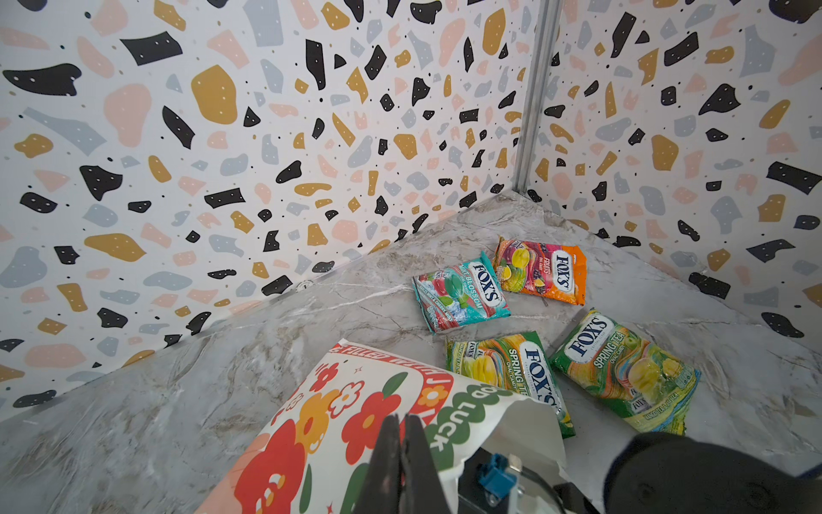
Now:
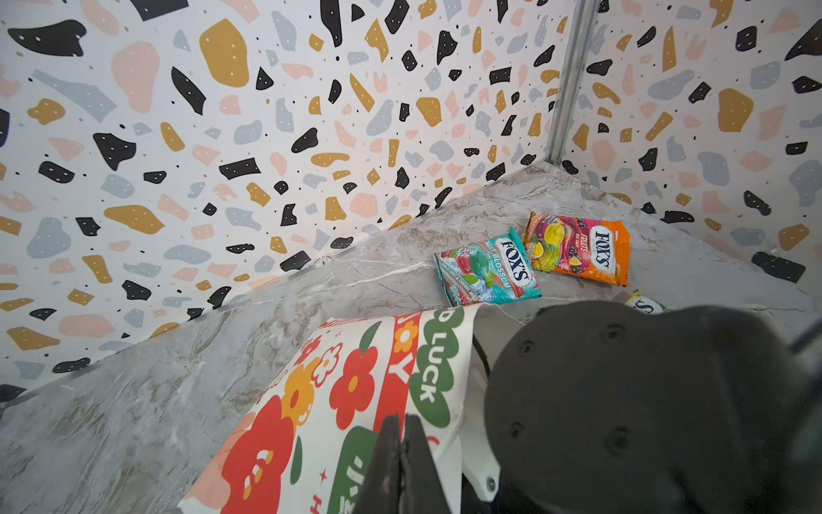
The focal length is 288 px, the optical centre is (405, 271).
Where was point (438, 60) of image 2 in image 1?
[413, 102]
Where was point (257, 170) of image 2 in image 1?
[242, 199]
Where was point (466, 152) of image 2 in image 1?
[441, 182]
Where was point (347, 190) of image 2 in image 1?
[329, 217]
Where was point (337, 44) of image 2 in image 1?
[320, 87]
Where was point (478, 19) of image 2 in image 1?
[448, 68]
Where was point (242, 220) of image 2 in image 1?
[225, 247]
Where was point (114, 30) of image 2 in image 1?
[109, 73]
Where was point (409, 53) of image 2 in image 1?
[386, 96]
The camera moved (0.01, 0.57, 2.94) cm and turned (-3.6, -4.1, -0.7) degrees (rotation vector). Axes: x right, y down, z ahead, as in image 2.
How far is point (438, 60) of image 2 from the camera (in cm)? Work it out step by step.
In image 1: (413, 102)
Lens distortion: small, but non-square pixels can throw off triangulation
Depth by eye ~ 49.1 cm
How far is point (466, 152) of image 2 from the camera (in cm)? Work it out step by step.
In image 1: (441, 182)
Lens distortion: small
Without the rotation = (441, 182) rotated by (3.6, 4.1, 0.7) degrees = (464, 161)
Disparity in y = 161 - 152 = 9 px, too small to triangulate
Depth by eye ~ 62.6 cm
